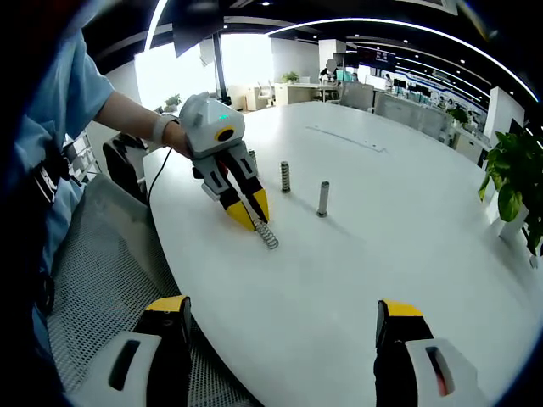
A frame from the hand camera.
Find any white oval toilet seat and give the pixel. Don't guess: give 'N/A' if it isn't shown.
N/A
Point to any sprung pins. Don't guess: give 'N/A' if it isn't shown.
[286, 177]
Is the spot at [207, 80] or is the spot at [316, 359] the farther one from the camera?
spot at [207, 80]
